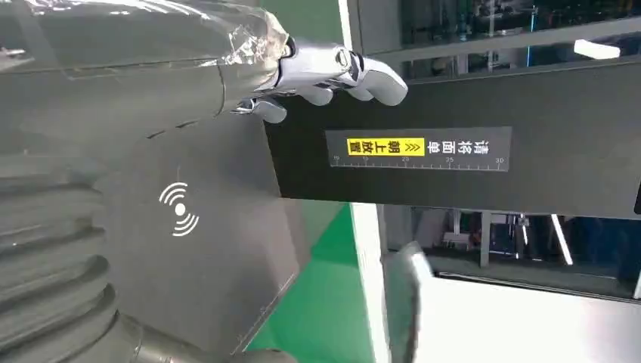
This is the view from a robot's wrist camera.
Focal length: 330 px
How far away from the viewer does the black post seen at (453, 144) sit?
Estimated at 350mm.
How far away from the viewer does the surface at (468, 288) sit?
Estimated at 2635mm.
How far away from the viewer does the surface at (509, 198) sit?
Estimated at 349mm.
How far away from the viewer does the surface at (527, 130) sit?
Estimated at 314mm.
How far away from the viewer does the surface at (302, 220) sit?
Estimated at 567mm.
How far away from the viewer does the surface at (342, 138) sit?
Estimated at 402mm.
